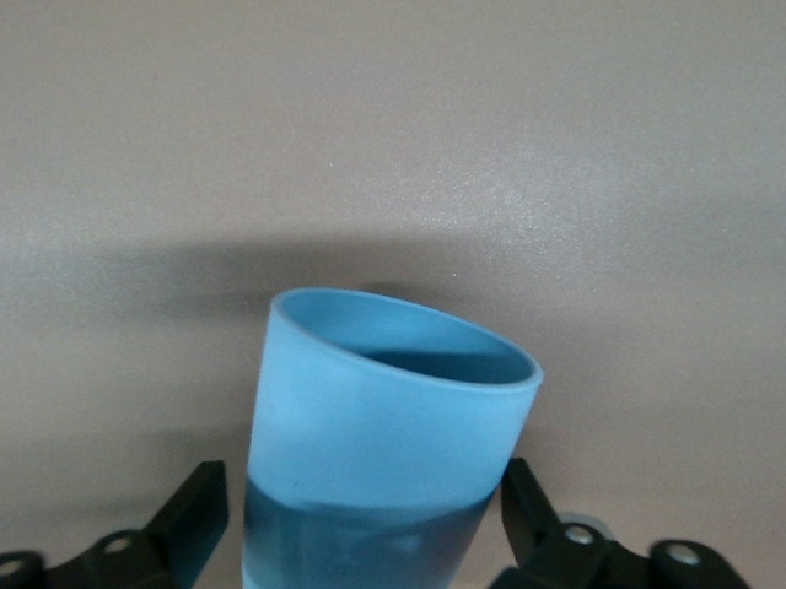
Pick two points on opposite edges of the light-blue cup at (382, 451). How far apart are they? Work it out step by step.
Real span ≈ 6.7 cm
Opposite edges: (252, 432), (502, 470)
Span in the image = √((502 - 252)² + (470 - 432)²) = 253 px
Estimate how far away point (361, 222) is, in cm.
17.0
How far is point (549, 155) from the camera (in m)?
0.167
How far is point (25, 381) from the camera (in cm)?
17.7
